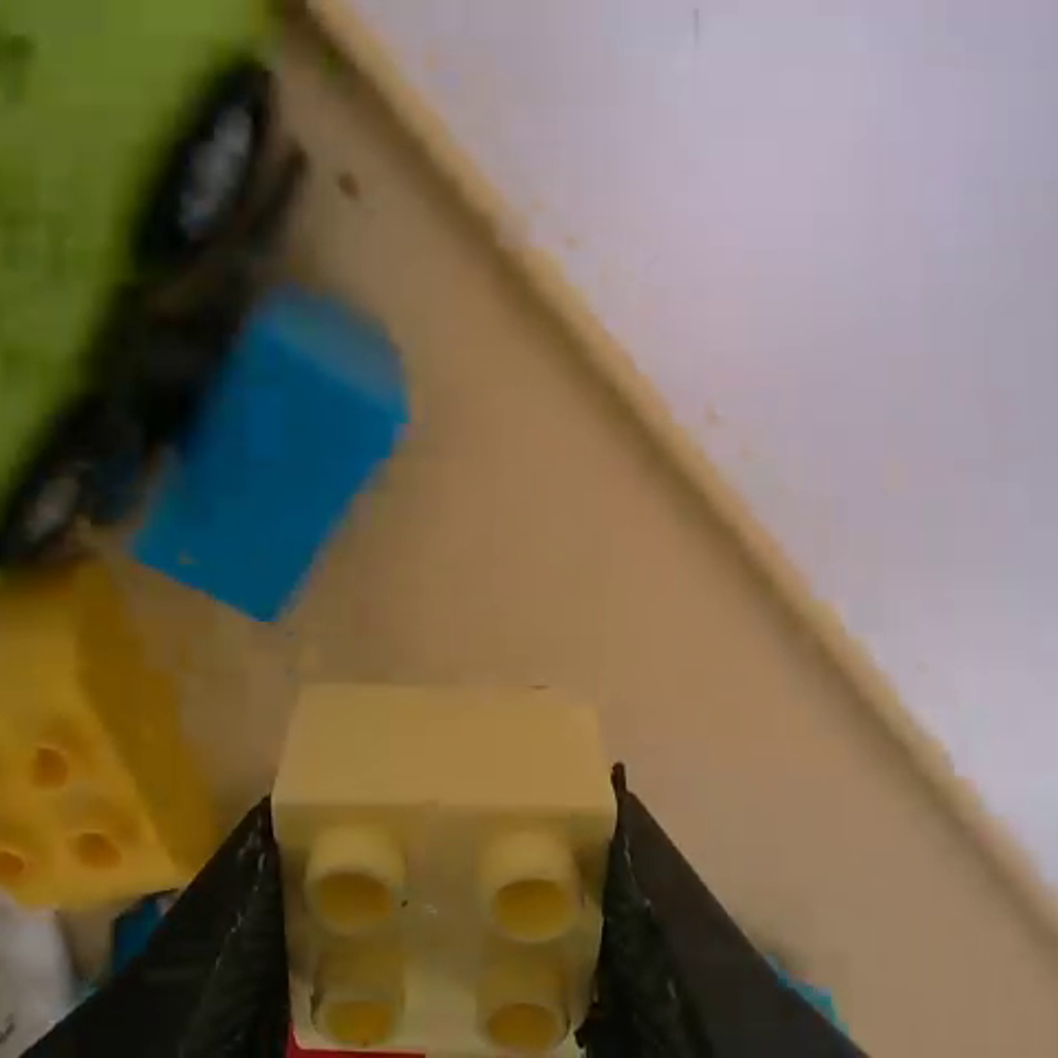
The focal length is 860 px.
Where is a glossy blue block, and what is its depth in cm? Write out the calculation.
Pixel: (305, 413)
Opposite edges: (203, 410), (353, 494)
Apparent size = sqrt((353 - 203)^2 + (494 - 410)^2) = 172 px
Physical size: about 1.9 cm
Distance = focal length * physical size / apparent size = 860 * 1.9 / 172 = 9.5 cm
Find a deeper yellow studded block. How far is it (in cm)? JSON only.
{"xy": [34, 706], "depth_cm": 12.9}
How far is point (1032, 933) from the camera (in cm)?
15.1
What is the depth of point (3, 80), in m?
0.093
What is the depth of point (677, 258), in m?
0.114
